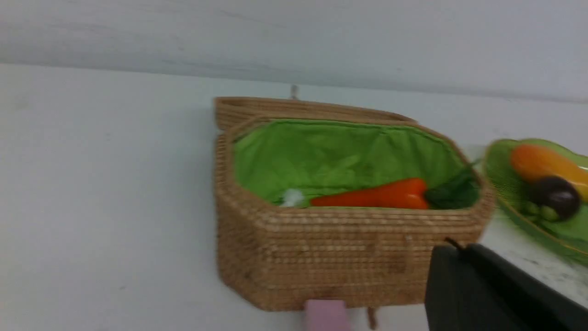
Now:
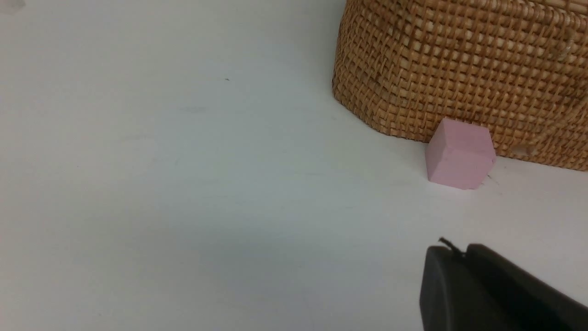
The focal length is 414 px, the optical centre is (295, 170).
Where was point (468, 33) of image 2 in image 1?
[305, 247]
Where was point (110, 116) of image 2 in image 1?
out of view
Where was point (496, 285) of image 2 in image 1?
on the gripper
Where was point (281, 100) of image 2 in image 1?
[175, 297]
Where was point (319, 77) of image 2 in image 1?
[209, 257]
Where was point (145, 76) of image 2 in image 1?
[50, 306]
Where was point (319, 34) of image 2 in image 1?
[209, 202]
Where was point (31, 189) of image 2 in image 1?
out of view
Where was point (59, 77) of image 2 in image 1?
out of view
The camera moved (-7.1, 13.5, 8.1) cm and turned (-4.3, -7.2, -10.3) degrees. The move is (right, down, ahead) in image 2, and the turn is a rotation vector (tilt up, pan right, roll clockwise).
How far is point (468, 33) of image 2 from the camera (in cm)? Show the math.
In image 1: (305, 247)
Lens distortion: small
With the camera's turn undone = (305, 247) rotated by (4.3, 7.2, 10.3) degrees = (346, 221)
Disparity in y = 221 - 33 = 188 px
Pixels from centre = 221 - 170 = 51 px
Depth = (focal length · move down - pixels from centre · move ahead) / disparity = (414 · 13.5 - 51 · 8.1) / 188 = (5589 - 413.1) / 188 = 5175.9 / 188 = 27.5 cm
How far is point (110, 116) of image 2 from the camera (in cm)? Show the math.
In image 1: out of view, so can't triangulate
Depth by eye ≈ 30.1 cm
